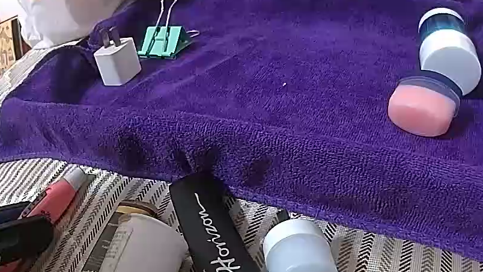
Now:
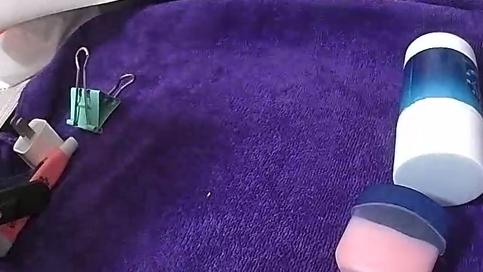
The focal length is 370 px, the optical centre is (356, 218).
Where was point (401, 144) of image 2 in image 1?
[425, 52]
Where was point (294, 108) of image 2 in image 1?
[342, 50]
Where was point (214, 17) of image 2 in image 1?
out of view
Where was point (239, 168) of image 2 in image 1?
[305, 74]
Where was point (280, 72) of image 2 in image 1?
[327, 33]
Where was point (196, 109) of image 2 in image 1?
[263, 47]
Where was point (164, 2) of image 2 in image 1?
out of view
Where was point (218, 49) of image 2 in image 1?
[276, 18]
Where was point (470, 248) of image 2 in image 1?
[471, 117]
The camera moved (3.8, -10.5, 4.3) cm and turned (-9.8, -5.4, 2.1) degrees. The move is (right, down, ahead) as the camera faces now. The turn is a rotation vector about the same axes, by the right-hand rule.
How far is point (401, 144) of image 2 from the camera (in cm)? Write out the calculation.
Match in image 1: (425, 52)
Lens distortion: too large to triangulate
Depth by eye ≈ 13.4 cm
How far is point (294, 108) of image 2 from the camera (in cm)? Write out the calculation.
Match in image 1: (342, 50)
Lens distortion: too large to triangulate
Depth by eye ≈ 17.9 cm
